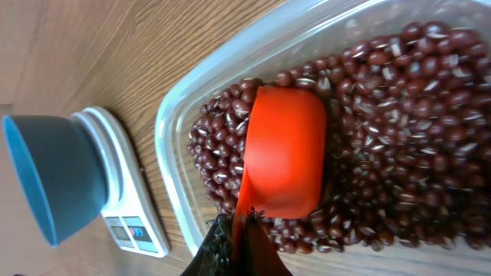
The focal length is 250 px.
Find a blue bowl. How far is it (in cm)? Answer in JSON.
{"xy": [51, 149], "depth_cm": 25.7}
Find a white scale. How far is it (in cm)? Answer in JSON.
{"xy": [128, 214], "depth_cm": 33.3}
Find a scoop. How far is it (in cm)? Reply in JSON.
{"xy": [294, 156], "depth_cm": 10.0}
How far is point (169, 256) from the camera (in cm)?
33.3
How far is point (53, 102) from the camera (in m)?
0.52
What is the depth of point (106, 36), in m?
0.31
